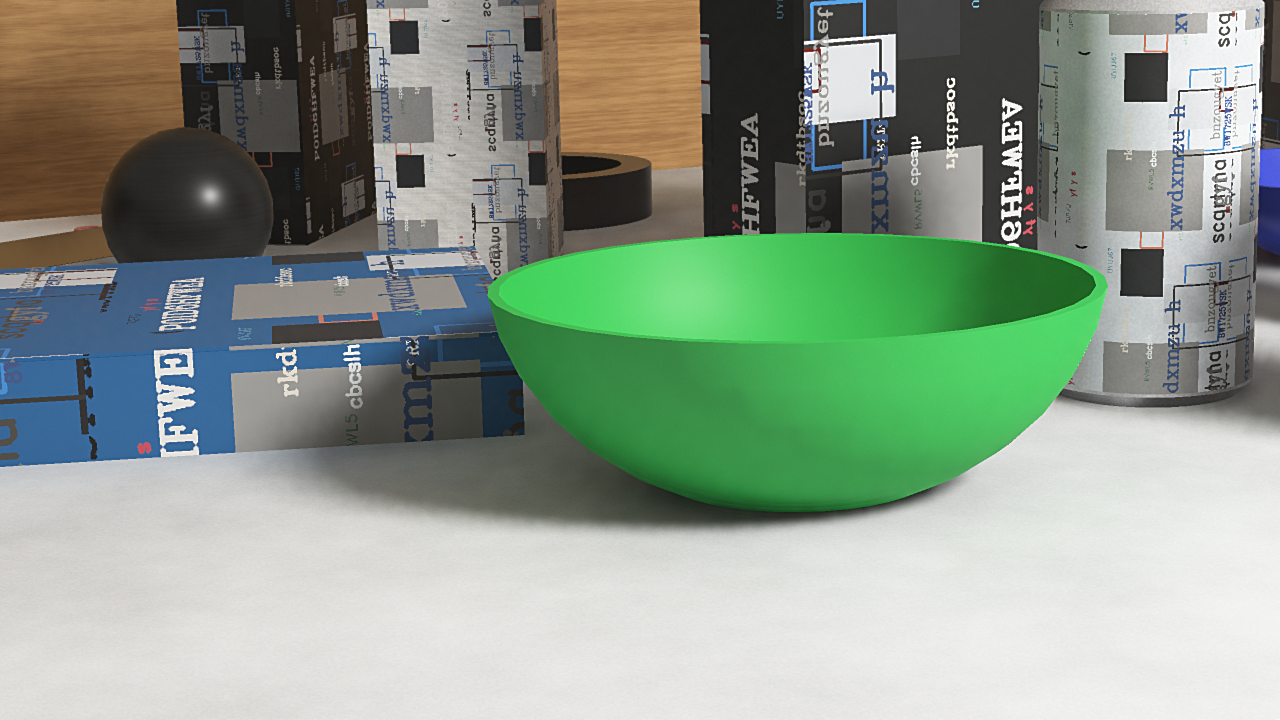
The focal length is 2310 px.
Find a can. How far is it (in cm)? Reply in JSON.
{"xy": [1155, 188], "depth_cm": 67.3}
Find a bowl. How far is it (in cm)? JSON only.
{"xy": [798, 393], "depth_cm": 53.9}
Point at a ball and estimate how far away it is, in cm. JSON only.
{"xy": [186, 200], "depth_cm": 87.6}
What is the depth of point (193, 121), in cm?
103.1
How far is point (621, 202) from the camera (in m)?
1.07
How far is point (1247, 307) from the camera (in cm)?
69.4
